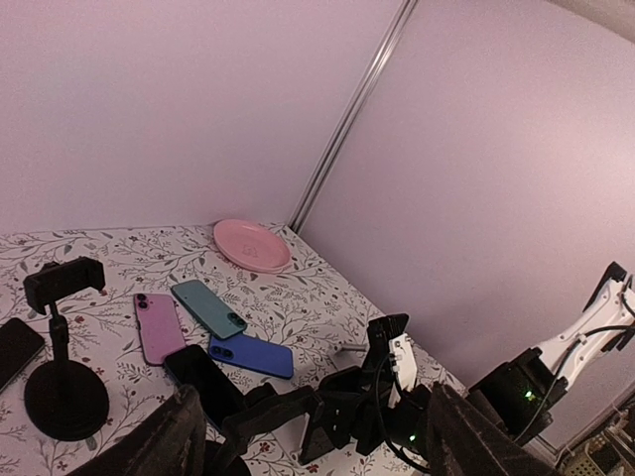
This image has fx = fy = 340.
point (305, 51) depth estimate (metres) = 0.701
distance from camera to point (286, 267) (metres) = 0.827
point (526, 33) distance from lens (metres) = 0.609
point (405, 131) rearward offset from point (277, 15) (metres) = 0.244
distance between point (305, 51) and point (405, 131) (metres) = 0.330
